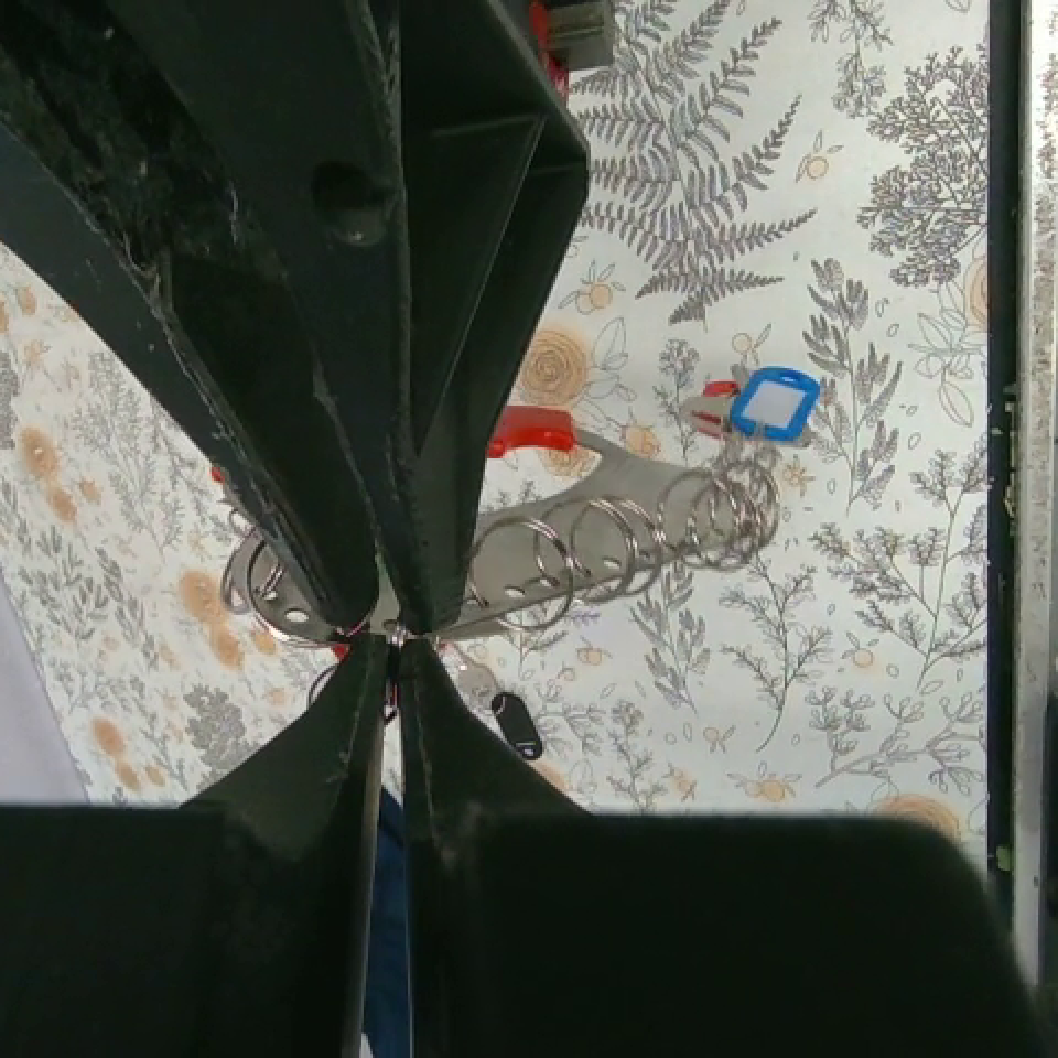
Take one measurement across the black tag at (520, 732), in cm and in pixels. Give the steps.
Actual size ≈ 4.6 cm
Opposite edges: (501, 693), (533, 758)
Size in pixels = √((533 - 501)² + (758 - 693)²) = 72 px
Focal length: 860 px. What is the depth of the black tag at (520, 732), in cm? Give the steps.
Distance from the camera = focal length · actual size / size in pixels = 860 · 4.6 / 72 = 54.9 cm
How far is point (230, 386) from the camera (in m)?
0.11
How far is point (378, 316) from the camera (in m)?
0.09
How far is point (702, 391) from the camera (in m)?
0.39
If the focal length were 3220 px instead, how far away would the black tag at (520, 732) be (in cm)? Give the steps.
Distance from the camera = focal length · actual size / size in pixels = 3220 · 4.6 / 72 = 205.7 cm
